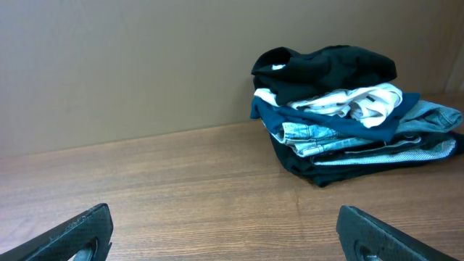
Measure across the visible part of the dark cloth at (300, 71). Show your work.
True span ≈ 21.9 cm
Edges: (254, 81), (380, 55)
Span in the image = √((380 - 254)² + (81 - 55)²) = 129 px
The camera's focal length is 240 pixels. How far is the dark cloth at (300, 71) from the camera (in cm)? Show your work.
Depth = focal length × true span / span in the image = 240 × 21.9 / 129 = 40.7 cm
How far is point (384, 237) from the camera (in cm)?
6.9
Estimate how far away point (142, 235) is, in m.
0.341
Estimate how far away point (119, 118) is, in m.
0.636
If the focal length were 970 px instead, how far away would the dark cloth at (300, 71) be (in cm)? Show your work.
Depth = focal length × true span / span in the image = 970 × 21.9 / 129 = 164.7 cm
